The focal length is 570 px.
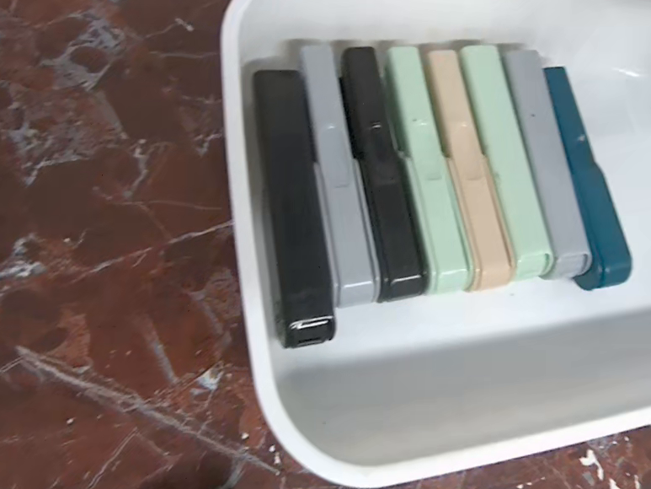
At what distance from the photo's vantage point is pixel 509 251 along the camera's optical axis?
32.6 centimetres

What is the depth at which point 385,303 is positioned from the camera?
0.334 m

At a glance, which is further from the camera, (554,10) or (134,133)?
(554,10)

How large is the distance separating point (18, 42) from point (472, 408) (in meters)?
0.323

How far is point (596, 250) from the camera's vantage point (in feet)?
1.113

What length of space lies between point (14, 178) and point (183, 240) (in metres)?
0.090

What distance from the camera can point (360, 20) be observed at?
0.330 metres

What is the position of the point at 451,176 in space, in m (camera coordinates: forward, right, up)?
(0.331, 0.076, 0.038)

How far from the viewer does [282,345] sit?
0.304 meters

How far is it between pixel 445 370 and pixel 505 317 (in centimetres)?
5.3

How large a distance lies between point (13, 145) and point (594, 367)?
1.183 ft

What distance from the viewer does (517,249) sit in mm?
327

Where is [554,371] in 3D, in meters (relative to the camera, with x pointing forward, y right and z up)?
(0.345, 0.143, -0.073)

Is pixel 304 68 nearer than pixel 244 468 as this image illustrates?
No

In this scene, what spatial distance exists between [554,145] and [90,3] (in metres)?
0.298

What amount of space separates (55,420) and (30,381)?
0.070ft

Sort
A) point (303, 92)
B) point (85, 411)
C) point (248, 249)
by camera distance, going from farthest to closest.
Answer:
point (303, 92) → point (85, 411) → point (248, 249)

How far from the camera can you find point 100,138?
0.328 m

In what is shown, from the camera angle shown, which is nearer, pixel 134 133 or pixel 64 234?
pixel 64 234

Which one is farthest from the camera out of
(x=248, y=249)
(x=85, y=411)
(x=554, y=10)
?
(x=554, y=10)

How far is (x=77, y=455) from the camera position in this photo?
11.35 inches

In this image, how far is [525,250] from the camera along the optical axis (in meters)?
0.328

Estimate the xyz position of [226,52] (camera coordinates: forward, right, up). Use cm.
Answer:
(27.6, -4.7, 8.8)
